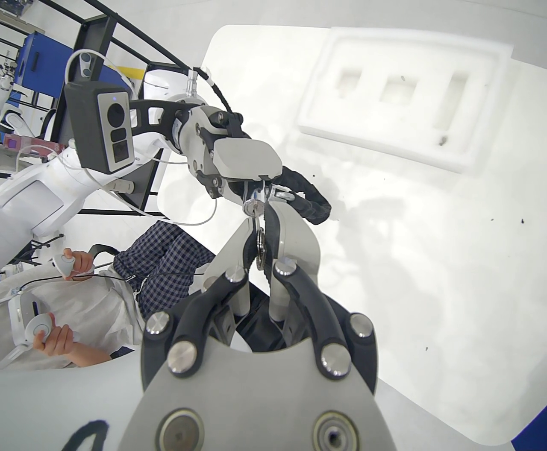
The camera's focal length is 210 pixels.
From where the picture was taken, the key seen at (258,244) is about 12 cm away.
Of pixel (108,114) and pixel (355,134), the more distant from the viewpoint is pixel (355,134).
Pixel (454,70) is at a depth of 30 cm.
Measured from the camera, the closer of pixel (132,227) and pixel (338,130) is pixel (338,130).
Pixel (203,238) appears at a camera distance of 58 cm.
The z-distance from the camera to pixel (284,45) is 48 cm.
